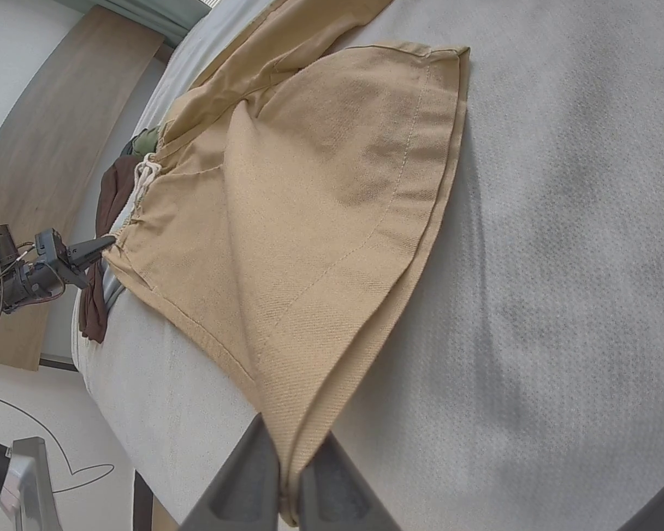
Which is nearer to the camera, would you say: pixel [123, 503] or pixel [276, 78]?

I'd say pixel [276, 78].

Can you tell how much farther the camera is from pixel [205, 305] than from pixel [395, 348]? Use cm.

Roughly 8.1 cm farther from the camera.

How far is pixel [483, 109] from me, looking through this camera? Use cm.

Looks like 12.4 cm.

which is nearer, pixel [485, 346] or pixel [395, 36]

The nearer one is pixel [485, 346].

